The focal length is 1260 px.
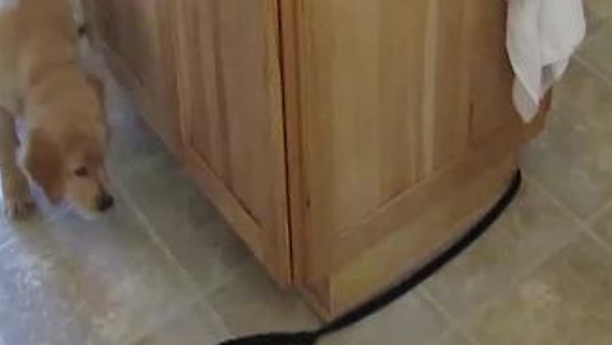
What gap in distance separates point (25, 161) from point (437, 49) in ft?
2.08

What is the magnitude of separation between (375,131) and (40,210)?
66cm

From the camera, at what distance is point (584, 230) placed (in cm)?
196

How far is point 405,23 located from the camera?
5.16ft

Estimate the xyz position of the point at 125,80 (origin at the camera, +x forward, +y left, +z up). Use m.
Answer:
(2.00, 0.28, 0.14)

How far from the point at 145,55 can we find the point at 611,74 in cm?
84

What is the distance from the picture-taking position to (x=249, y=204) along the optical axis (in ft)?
5.75

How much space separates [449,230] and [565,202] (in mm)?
212

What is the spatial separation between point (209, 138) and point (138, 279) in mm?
281

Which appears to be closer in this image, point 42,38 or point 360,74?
point 360,74

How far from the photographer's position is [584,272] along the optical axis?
1903mm

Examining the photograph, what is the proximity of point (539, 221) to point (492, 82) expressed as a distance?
32 cm

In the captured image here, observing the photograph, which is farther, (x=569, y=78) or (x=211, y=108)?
(x=569, y=78)

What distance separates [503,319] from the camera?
6.06 feet

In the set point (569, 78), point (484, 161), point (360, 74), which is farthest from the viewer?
point (569, 78)

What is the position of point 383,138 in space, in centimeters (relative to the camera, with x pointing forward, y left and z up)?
(166, -10, 4)

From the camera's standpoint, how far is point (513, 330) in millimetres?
1831

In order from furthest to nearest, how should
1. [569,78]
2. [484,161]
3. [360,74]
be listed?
[569,78], [484,161], [360,74]

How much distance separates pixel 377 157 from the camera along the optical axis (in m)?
1.67

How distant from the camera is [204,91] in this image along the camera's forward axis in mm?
1732

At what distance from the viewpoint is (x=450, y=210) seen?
1.91m

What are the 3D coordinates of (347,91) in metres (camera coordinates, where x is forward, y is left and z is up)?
(1.56, -0.05, 0.10)
